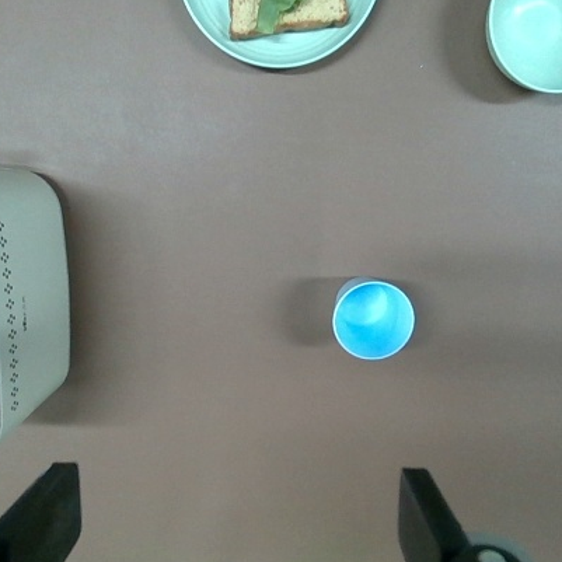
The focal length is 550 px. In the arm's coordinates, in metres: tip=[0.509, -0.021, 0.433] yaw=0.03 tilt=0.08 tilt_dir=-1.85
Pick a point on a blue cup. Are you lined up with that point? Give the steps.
Blue cup: pixel (372, 313)
Spot straight below the gripper: (275, 282)
Error right in the picture: about 0.105 m
Error up in the picture: about -0.035 m
Picture right, in the arm's axes = (cos(yaw), sin(yaw)) = (cos(0.03), sin(0.03)) = (1.000, 0.030)
Picture up, in the arm's axes = (-sin(yaw), cos(yaw)) = (-0.030, 1.000)
Move = error right * picture right + error up * picture up = 0.105 * (1.000, 0.030) + (-0.035) * (-0.030, 1.000) = (0.106, -0.032) m
Goal = tip + move = (0.509, -0.021) + (0.106, -0.032) = (0.615, -0.053) m
Distance to move = sqrt(0.106^2 + (-0.032)^2) = 0.111 m
Lined up (within 0.02 m)? 0.111 >= 0.02, so no
